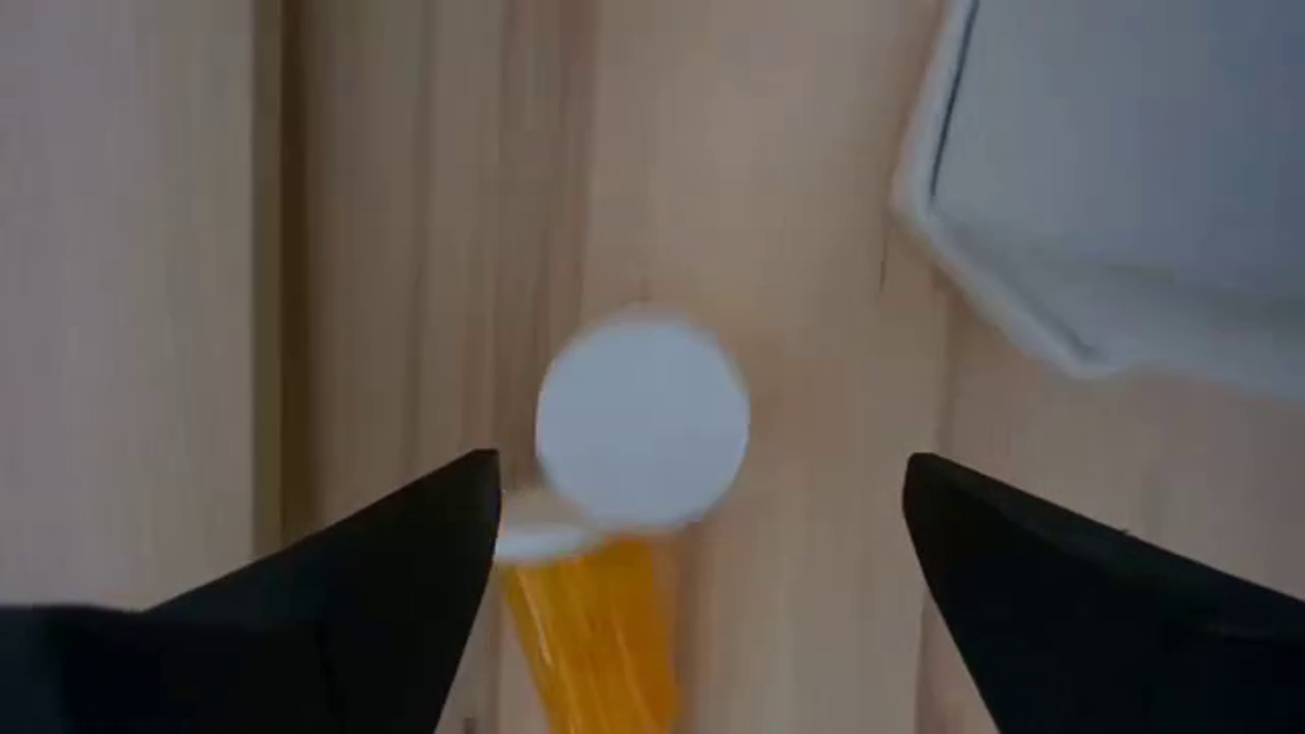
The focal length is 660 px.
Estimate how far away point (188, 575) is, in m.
0.16
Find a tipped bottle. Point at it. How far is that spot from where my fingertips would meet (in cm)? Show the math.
Where the fingertips would meet: at (718, 489), depth: about 11.0 cm
Tipped bottle: at (590, 620), depth: about 19.8 cm
Forward = object depth - fingertip depth = 19.8 - 11.0 = 8.8 cm
Right of the fingertips: about -3.0 cm
Down from the fingertips: about 5.5 cm
Distance = sqrt(forward^2 + right^2 + down^2) = sqrt(8.8^2 + (-3.0)^2 + 5.5^2) = 10.8 cm
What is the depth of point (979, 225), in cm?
17.8
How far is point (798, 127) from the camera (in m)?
0.20
